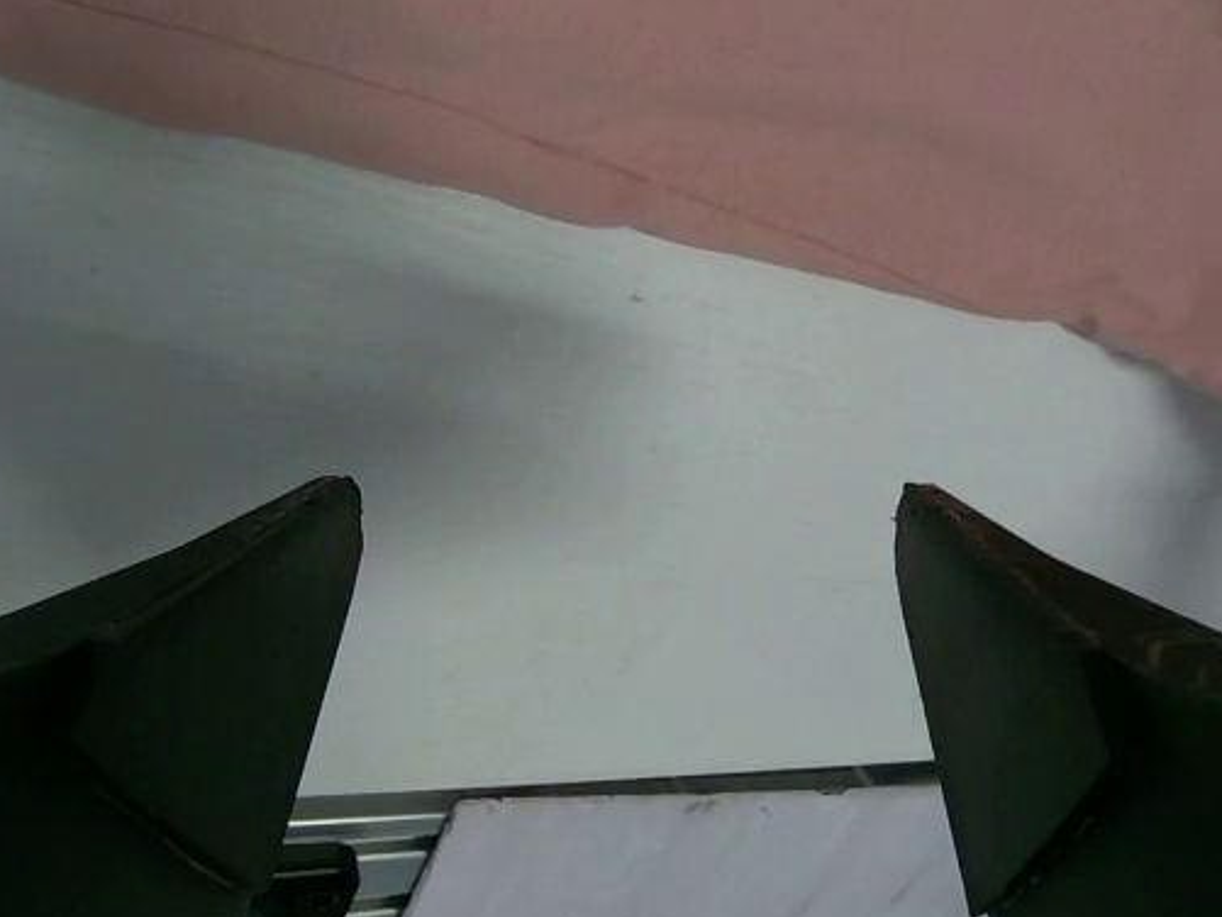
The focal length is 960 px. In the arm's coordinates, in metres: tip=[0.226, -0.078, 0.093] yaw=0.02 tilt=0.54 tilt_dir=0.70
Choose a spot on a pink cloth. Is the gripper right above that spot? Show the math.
Pink cloth: pixel (1101, 67)
Spot straight below the gripper: (481, 295)
Offset right in the picture ≈ 0.160 m
Offset up in the picture ≈ 0.037 m
Picture right, in the arm's axes = (cos(yaw), sin(yaw)) = (cos(0.02), sin(0.02)) = (1.000, 0.020)
Picture up, in the arm's axes = (-sin(yaw), cos(yaw)) = (-0.020, 1.000)
Move = offset right × picture right + offset up × picture up = 0.160 × (1.000, 0.020) + 0.037 × (-0.020, 1.000) = (0.159, 0.040) m
Goal = tip + move = (0.226, -0.078) + (0.159, 0.040) = (0.385, -0.038) m
Distance to move = √(0.159² + 0.040²) = 0.164 m
Lined up (within 0.02 m)? 0.164 ≥ 0.02, so no
